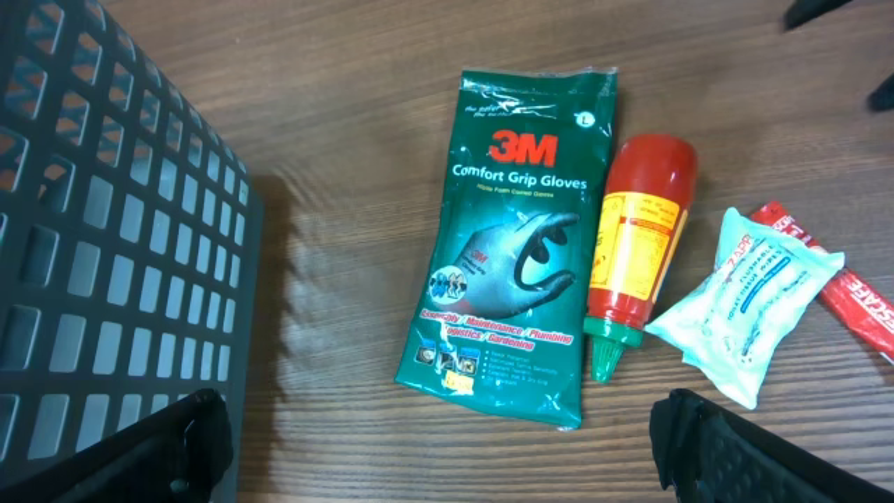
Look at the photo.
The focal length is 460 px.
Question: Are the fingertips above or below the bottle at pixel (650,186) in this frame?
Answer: In the frame, the fingertips are below the bottle at pixel (650,186).

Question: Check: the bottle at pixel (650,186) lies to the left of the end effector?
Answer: no

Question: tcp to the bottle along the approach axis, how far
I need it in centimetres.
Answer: About 22.9 centimeters, forward only.

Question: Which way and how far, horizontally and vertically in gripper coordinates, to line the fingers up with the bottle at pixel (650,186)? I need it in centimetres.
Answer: It's 13.8 centimeters right and 2.3 centimeters down.

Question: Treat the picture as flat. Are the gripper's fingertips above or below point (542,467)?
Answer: In the picture, the gripper's fingertips are above point (542,467).

